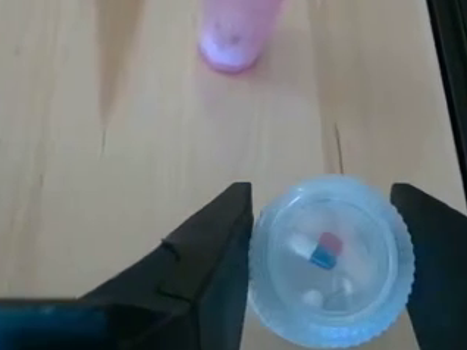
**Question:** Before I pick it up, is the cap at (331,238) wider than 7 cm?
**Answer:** no

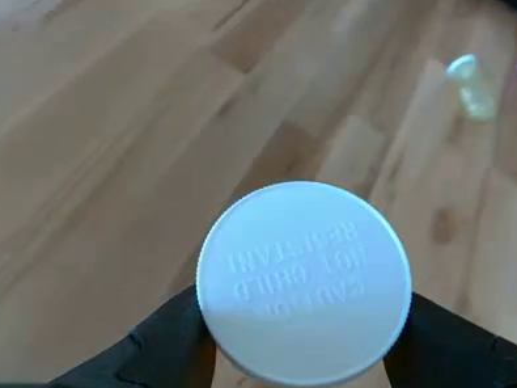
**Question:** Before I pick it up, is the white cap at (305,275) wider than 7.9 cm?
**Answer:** no

